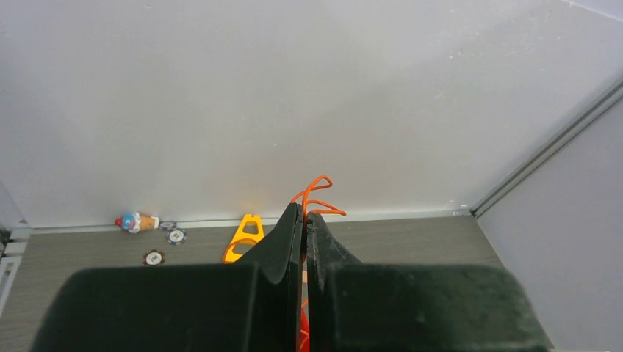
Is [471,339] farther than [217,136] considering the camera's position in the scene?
No

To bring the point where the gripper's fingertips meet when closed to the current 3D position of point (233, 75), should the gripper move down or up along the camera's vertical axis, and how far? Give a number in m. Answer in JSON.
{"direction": "up", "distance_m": 0.167}

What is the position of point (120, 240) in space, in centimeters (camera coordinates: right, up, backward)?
(-38.1, -12.8, -62.7)

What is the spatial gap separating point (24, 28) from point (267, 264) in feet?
1.51

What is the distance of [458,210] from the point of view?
987 millimetres

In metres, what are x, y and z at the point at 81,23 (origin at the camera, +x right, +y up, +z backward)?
(-0.269, 0.179, -0.368)

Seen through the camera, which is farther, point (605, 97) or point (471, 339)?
point (605, 97)

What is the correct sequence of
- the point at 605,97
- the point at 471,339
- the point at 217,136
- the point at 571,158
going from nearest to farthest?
the point at 471,339 → the point at 217,136 → the point at 605,97 → the point at 571,158

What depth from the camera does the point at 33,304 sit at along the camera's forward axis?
0.52 m

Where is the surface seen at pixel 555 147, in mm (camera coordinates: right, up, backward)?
(616, 73, -795)

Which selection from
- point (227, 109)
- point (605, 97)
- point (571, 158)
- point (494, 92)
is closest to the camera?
point (227, 109)

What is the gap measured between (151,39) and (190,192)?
31.7cm

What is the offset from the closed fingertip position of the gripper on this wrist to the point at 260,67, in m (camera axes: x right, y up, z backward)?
(-0.072, 0.178, -0.316)

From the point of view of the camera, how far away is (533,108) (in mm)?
687

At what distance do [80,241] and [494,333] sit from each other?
0.74 m

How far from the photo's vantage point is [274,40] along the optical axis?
0.44 m

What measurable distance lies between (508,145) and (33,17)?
2.987 ft

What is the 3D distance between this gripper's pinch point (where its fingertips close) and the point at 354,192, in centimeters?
63.9

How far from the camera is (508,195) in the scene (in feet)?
3.03

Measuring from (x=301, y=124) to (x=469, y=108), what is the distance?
0.35 meters

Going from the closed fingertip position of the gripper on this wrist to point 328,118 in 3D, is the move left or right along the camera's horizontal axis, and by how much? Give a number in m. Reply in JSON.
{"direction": "right", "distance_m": 0.034}

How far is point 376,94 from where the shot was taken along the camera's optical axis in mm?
557

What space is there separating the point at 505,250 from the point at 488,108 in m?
0.49

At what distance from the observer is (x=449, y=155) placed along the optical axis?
75.0cm

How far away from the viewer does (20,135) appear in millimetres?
456

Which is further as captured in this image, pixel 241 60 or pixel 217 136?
pixel 217 136

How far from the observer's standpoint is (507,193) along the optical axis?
925 mm
